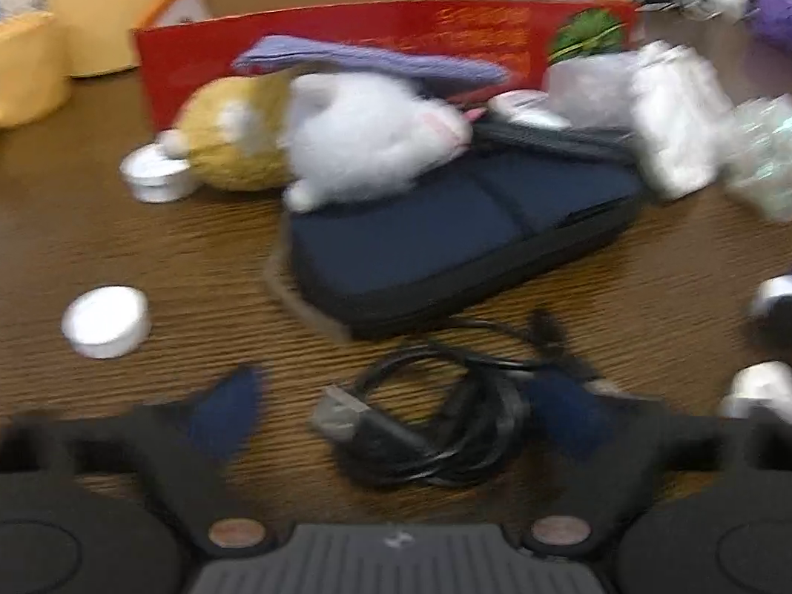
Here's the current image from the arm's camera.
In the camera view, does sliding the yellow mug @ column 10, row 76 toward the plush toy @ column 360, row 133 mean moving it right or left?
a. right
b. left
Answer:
a
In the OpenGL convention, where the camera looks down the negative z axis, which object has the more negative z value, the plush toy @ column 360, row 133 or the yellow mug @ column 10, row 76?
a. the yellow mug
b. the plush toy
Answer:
a
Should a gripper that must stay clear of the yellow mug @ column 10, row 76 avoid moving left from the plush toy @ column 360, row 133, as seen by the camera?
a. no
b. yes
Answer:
b
